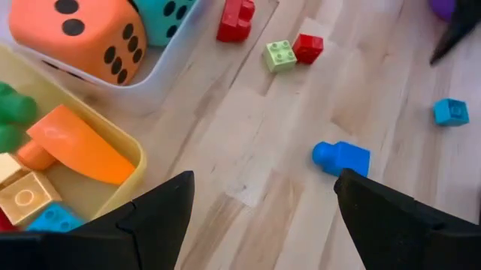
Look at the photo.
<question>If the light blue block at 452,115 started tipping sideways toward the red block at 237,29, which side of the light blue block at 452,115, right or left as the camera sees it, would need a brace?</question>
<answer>Left.</answer>
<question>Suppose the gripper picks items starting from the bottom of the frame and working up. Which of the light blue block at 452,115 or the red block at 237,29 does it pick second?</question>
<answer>The red block.</answer>
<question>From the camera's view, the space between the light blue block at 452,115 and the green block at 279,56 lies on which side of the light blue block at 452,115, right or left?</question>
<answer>Left.</answer>
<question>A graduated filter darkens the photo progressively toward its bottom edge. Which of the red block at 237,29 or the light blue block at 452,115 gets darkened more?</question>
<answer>The light blue block.</answer>
